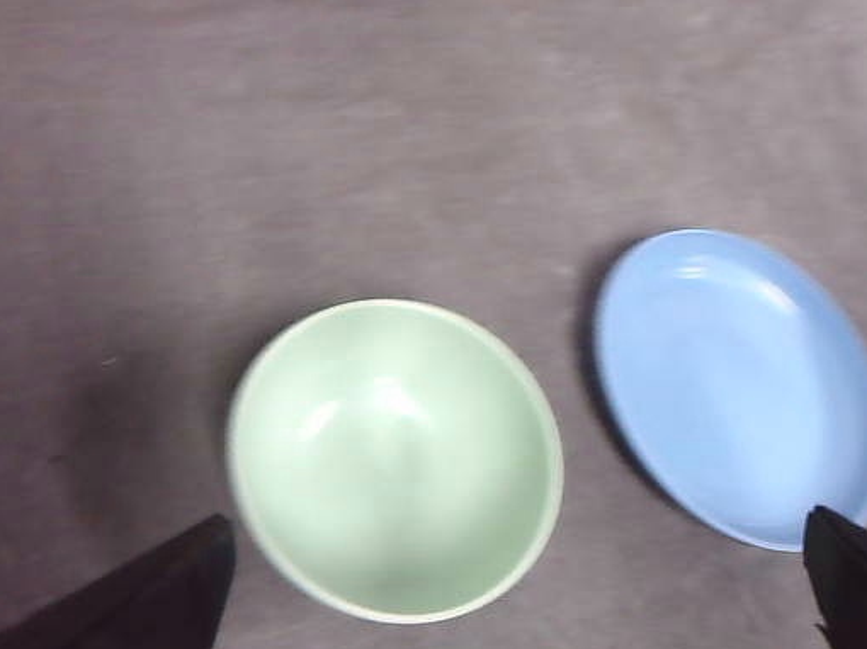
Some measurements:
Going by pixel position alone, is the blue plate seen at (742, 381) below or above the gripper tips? above
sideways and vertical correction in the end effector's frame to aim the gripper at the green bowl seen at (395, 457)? 6.2 cm to the left, 10.8 cm down
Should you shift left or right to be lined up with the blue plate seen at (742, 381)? right
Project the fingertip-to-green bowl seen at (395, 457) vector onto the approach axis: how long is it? 22.3 cm
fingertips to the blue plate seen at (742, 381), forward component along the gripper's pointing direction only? 33.5 cm
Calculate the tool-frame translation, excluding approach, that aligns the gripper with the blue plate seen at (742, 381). 13.4 cm to the right, 11.6 cm down
